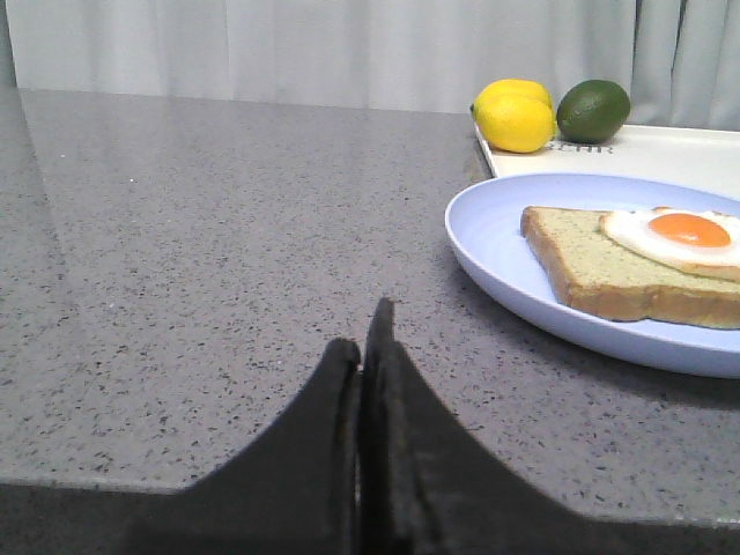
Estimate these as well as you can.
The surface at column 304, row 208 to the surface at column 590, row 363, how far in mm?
Roughly 233mm in a straight line.

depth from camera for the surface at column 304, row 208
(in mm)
It's 418mm away.

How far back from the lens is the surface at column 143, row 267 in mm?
The depth is 325mm.

